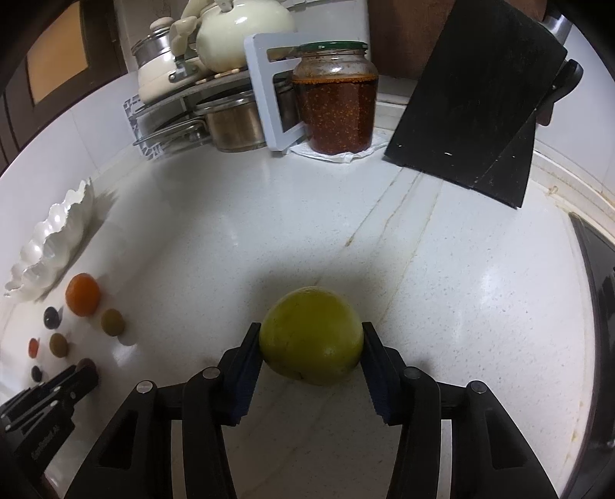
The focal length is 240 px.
What's the distance to the large yellow-green fruit @ [311, 333] from the camera position? -> 88mm.
Of the spot at [434, 111] and the black knife block @ [480, 96], is the latter farther from the camera? Reply YES or NO. -> NO.
Is the spot at [332, 260] less than 300mm away from where the picture was taken? Reply YES or NO. -> YES.
What distance is the spot at [267, 215] from the camera at? -> 211mm.
Less than 460mm between the lens and the spot at [220, 197]? Reply YES or NO. -> YES.
Which is farther away in this picture, the spot at [441, 363] or the spot at [171, 298]? -> The spot at [171, 298].
